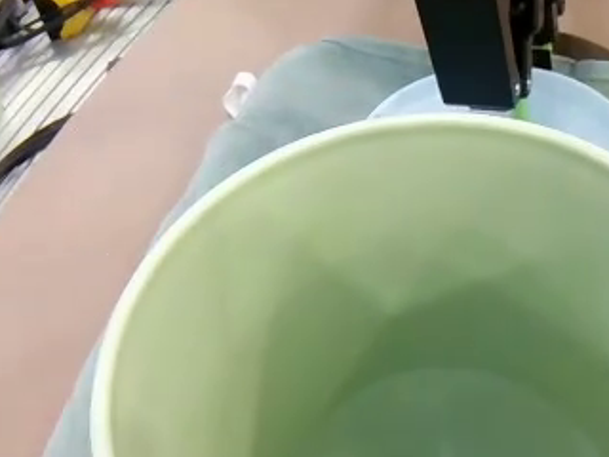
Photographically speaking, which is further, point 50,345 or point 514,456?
point 50,345

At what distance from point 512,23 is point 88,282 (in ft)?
0.778

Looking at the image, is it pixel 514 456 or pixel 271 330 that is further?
pixel 514 456

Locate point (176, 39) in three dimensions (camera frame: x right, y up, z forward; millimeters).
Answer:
(-98, 142, 500)

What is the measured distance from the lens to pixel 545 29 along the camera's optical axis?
269mm

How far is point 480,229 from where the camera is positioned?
122 millimetres

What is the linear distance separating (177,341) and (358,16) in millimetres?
393

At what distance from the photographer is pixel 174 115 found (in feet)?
1.407

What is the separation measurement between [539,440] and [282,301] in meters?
0.069

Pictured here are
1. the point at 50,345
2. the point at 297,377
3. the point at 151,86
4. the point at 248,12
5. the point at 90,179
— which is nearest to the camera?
the point at 297,377

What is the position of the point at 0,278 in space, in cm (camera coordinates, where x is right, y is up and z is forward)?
(-17.2, -2.3, 36.5)

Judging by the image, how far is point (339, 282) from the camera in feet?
0.432

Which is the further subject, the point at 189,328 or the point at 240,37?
the point at 240,37

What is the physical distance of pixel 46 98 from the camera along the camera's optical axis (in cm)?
79.0

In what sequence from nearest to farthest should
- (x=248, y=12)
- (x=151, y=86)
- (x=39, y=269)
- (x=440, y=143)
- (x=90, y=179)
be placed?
(x=440, y=143) < (x=39, y=269) < (x=90, y=179) < (x=151, y=86) < (x=248, y=12)

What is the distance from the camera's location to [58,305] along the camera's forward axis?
0.339 m

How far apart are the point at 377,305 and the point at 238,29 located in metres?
0.392

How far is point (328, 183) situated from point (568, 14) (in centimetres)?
37.1

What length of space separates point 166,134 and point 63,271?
10.9 centimetres

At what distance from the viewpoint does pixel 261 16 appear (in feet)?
1.623

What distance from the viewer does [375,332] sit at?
140 millimetres

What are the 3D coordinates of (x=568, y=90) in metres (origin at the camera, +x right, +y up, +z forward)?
(0.107, 0.060, 0.270)

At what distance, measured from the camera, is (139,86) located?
0.465m
